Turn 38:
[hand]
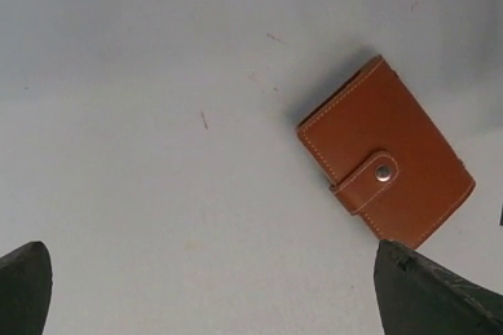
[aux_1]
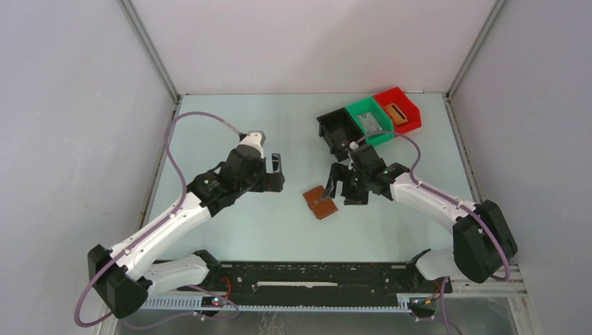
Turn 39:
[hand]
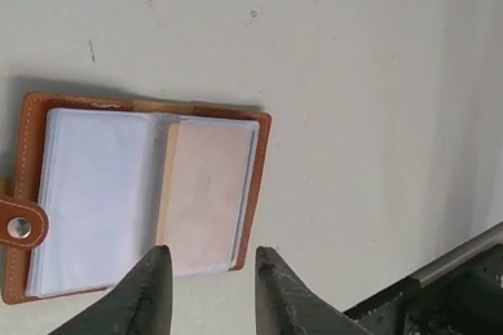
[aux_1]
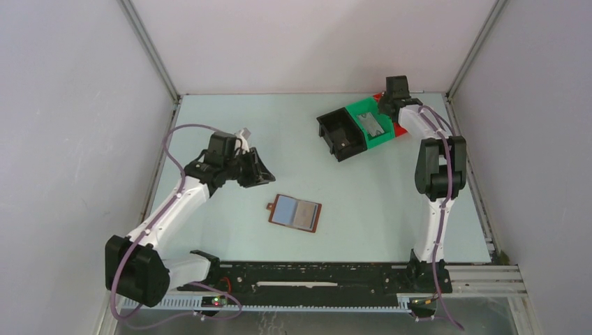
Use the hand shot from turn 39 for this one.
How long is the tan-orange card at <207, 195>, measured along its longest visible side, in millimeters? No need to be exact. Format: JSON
{"result_mm": 94}

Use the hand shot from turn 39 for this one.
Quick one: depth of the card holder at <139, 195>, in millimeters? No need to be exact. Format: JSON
{"result_mm": 296}

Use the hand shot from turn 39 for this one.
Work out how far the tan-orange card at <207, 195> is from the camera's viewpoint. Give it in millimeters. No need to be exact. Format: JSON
{"result_mm": 327}

